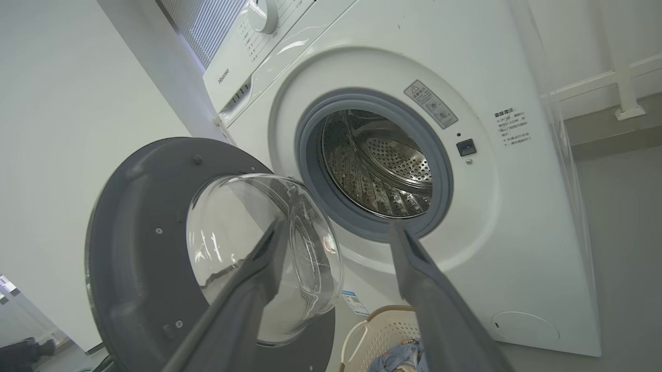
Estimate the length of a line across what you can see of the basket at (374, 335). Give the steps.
Real size ≈ 8.5 cm
Endpoints: (364, 320), (384, 351)
Size in pixels = √((384 - 364)² + (351 - 320)²) = 37 px
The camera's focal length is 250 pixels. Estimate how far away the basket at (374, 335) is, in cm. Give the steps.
Depth = focal length · real size / size in pixels = 250 · 8.5 / 37 = 57.4 cm
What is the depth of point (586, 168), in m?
0.745
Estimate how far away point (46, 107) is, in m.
1.188
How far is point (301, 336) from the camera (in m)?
0.366
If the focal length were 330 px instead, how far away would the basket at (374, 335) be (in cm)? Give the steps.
Depth = focal length · real size / size in pixels = 330 · 8.5 / 37 = 75.8 cm
